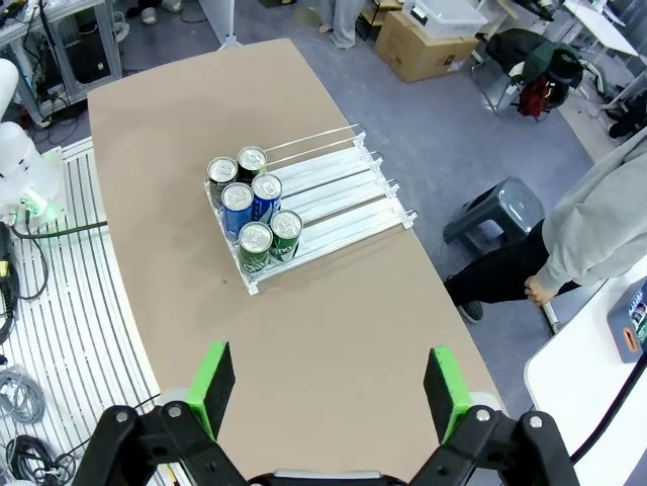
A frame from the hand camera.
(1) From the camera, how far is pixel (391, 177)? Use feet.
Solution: ~6 ft.
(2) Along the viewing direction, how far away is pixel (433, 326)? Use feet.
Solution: ~2 ft.
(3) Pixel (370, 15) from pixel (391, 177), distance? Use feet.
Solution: ~4 ft.
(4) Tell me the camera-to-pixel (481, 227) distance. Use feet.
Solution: ~6 ft.
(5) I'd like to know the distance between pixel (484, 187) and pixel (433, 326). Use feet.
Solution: ~5 ft.
